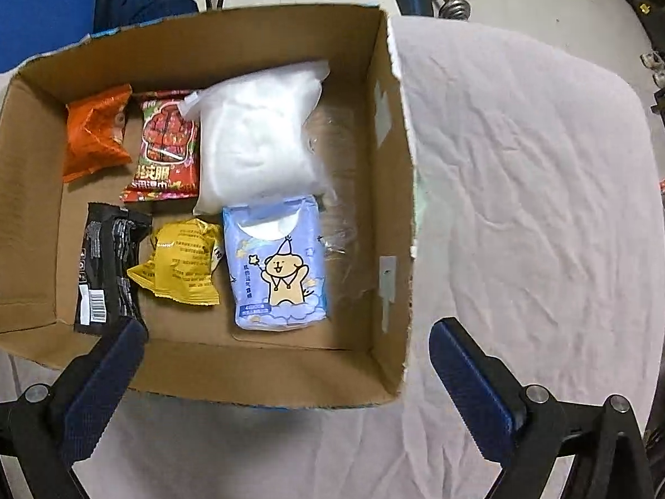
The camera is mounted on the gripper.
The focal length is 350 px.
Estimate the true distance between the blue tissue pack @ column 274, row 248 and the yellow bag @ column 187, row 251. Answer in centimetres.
6 centimetres
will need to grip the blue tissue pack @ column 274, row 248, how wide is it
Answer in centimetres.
7 centimetres
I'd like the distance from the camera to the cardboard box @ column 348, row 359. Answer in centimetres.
24 centimetres
